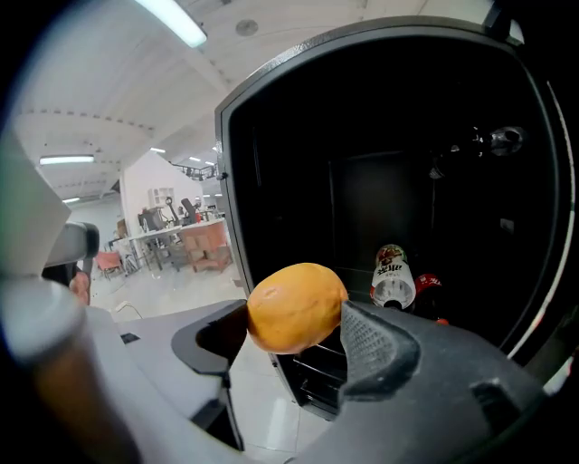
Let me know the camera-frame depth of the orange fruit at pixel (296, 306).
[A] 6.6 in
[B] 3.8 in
B
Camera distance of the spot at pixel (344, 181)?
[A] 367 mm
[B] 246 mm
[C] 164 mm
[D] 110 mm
A
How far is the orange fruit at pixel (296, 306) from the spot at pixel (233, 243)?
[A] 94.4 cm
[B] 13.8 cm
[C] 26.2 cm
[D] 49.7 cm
B
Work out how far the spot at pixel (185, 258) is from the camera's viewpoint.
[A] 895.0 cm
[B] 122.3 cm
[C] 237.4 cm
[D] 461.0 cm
C
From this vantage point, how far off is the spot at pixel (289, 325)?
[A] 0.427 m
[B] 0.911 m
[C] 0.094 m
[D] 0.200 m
C
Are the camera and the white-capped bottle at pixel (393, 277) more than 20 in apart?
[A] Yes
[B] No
B
